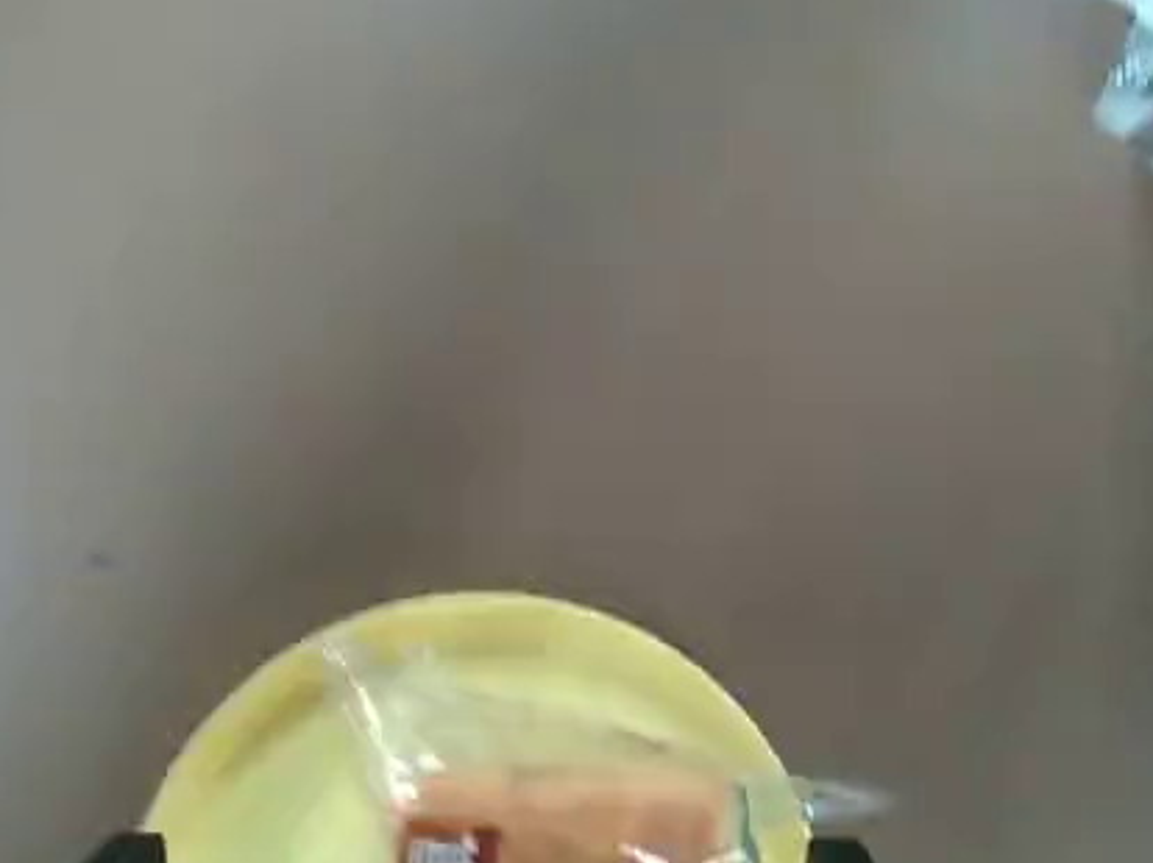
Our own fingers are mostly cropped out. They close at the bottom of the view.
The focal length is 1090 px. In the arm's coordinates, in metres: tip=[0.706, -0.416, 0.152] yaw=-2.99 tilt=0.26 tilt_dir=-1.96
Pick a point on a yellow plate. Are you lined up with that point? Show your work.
Yellow plate: at (263, 814)
Where the gripper would land: (458, 733)
Error right in the picture: about -0.053 m
Error up in the picture: about -0.021 m
Picture right, in the arm's axes = (cos(yaw), sin(yaw)) = (cos(-2.99), sin(-2.99)) = (-0.989, -0.151)
Picture up, in the arm's axes = (-sin(yaw), cos(yaw)) = (0.151, -0.989)
Move = error right * picture right + error up * picture up = -0.053 * (-0.989, -0.151) + (-0.021) * (0.151, -0.989) = (0.049, 0.029) m
Goal = tip + move = (0.706, -0.416) + (0.049, 0.029) = (0.755, -0.387) m
Length of the move = sqrt(0.049^2 + 0.029^2) = 0.057 m
Lined up (within 0.02 m)? 0.057 >= 0.02, so no
